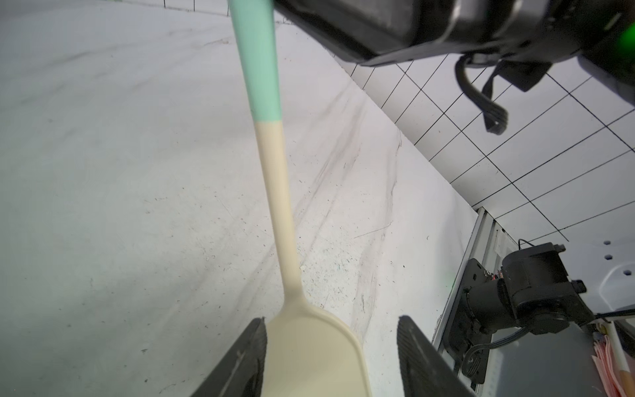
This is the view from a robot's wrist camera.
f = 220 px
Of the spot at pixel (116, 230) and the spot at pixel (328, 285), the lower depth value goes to the spot at pixel (116, 230).
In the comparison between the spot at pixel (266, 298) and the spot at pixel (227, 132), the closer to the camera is the spot at pixel (266, 298).
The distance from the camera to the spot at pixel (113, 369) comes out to 7 inches.
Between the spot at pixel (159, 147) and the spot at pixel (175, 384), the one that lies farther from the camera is the spot at pixel (159, 147).
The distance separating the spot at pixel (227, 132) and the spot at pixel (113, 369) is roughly 10 inches.
